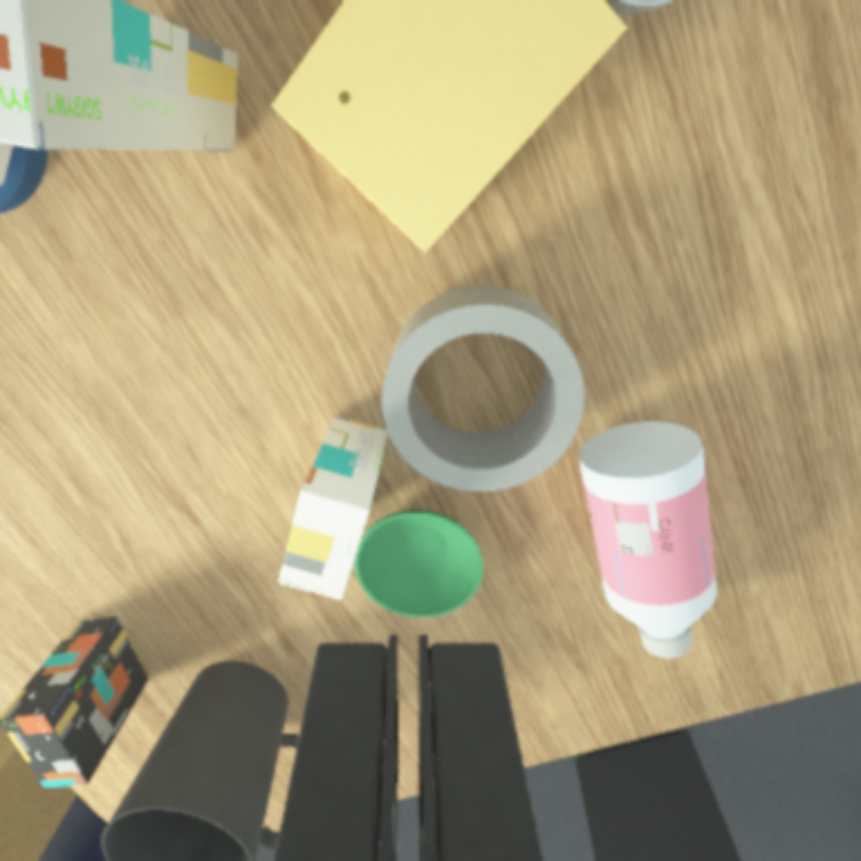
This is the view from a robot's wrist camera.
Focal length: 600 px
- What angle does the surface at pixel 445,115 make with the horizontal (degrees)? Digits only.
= 0
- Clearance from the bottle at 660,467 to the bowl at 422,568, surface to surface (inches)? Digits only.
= 2.7
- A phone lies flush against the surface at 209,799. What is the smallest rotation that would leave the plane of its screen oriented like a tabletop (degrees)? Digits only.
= 87
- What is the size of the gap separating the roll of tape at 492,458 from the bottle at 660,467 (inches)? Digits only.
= 0.7
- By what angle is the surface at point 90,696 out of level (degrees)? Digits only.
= 90
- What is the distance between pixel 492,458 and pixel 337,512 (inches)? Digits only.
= 3.8
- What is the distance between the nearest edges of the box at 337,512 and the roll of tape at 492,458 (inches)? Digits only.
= 0.6
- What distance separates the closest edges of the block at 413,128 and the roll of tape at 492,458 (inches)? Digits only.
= 1.2
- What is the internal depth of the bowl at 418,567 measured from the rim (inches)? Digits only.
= 0.8
